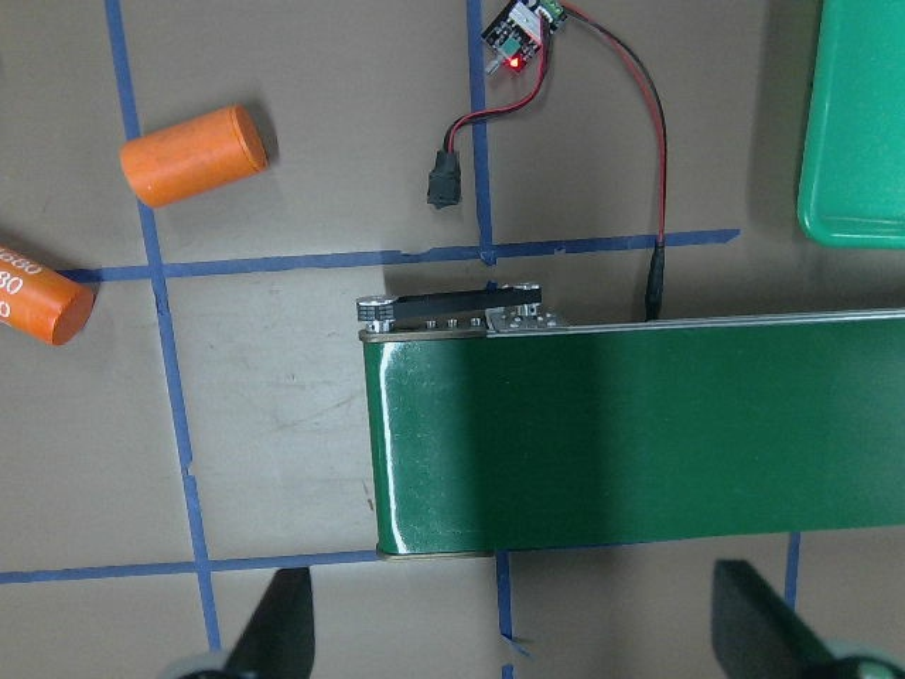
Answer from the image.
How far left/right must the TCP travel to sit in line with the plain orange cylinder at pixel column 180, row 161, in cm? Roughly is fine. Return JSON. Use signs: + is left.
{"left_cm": 19}
